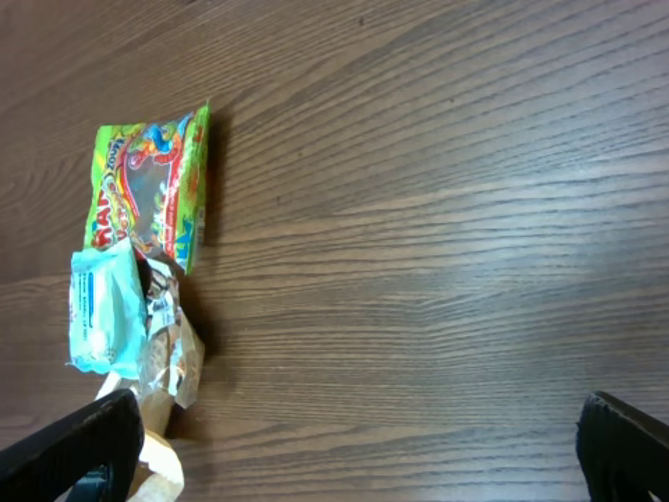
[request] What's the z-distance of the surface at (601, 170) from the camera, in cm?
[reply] 26.2 cm
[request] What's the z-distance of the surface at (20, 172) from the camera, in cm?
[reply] 56.0 cm
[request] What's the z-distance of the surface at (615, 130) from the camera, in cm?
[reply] 25.7 cm
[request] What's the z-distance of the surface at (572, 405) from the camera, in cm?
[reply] 27.2 cm
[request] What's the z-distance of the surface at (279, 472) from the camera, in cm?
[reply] 38.3 cm
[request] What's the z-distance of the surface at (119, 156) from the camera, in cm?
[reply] 42.5 cm
